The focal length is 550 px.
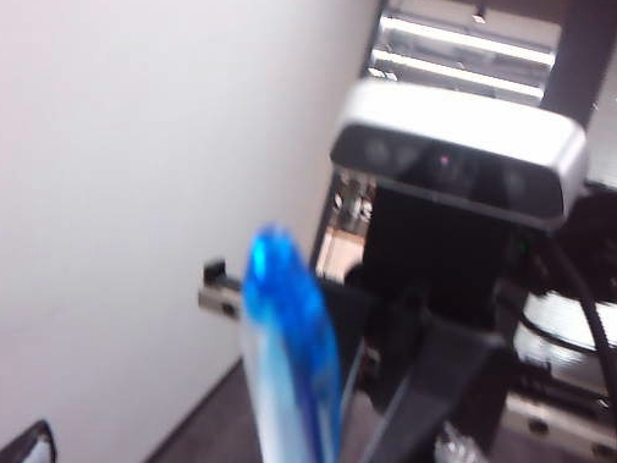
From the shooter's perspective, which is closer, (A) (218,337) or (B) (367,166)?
(B) (367,166)

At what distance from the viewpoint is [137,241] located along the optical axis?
729 mm

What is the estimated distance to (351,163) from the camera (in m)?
0.193

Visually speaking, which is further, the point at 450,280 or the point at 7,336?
the point at 7,336

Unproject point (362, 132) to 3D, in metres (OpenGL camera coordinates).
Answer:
(0.018, 0.033, -0.184)

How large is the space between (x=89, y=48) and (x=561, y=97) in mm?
1454

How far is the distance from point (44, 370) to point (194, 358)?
0.396 m

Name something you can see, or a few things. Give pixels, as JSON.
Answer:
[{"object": "blue cap", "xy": [292, 365]}]

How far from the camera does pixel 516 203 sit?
0.577 ft

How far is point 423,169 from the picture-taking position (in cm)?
18.3

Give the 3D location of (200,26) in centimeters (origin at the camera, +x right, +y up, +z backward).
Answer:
(-14.0, 26.7, -71.5)

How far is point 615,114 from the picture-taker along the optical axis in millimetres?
1596

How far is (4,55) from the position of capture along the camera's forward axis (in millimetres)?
461

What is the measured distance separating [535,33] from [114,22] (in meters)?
1.382

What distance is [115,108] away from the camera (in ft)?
1.999

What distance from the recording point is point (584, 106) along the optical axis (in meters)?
1.615

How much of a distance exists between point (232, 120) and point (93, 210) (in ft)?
1.024

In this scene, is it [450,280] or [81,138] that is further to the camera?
[81,138]
